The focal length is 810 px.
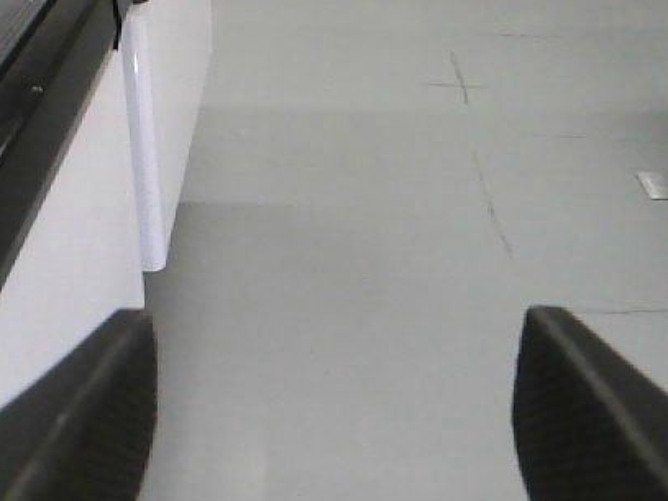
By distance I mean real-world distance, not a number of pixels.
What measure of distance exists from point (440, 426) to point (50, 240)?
0.916 metres

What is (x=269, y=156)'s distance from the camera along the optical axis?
2063 millimetres

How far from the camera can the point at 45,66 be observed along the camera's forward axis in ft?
2.036

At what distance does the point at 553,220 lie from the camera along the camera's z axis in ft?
6.248

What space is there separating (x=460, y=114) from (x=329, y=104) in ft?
1.244

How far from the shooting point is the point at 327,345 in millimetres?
1554

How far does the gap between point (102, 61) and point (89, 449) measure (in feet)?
2.382

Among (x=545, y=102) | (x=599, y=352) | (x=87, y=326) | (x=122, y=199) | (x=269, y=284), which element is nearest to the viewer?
(x=599, y=352)

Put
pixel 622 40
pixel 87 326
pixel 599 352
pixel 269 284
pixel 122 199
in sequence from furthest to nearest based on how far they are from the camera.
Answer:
pixel 622 40, pixel 269 284, pixel 122 199, pixel 87 326, pixel 599 352

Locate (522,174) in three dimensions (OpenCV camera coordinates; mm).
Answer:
(481, -192, 2055)

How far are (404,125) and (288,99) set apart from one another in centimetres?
35.2

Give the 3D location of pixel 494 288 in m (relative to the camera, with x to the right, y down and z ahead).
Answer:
(0.335, 0.078, 1.707)

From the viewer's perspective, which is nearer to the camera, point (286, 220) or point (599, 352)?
point (599, 352)

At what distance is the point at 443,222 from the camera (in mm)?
1878

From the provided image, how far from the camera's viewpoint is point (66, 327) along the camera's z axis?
0.736m

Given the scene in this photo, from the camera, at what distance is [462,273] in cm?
174.1

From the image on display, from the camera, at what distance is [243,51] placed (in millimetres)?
2555

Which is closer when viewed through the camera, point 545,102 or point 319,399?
point 319,399

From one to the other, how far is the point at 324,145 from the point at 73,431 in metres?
2.055

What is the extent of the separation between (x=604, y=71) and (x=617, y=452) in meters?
2.686

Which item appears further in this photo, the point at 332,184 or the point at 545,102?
the point at 545,102

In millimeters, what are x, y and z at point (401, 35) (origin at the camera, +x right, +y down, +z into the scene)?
(231, -737, 2721)

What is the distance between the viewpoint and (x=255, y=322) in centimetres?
159.2
